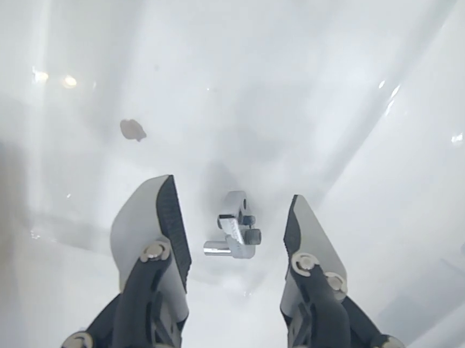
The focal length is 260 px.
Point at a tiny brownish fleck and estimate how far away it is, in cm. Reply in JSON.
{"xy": [132, 130], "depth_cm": 13.5}
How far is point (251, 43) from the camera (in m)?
0.117
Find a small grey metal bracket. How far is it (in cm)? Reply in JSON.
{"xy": [235, 219], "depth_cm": 13.7}
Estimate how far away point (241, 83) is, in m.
0.126
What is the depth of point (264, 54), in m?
0.119
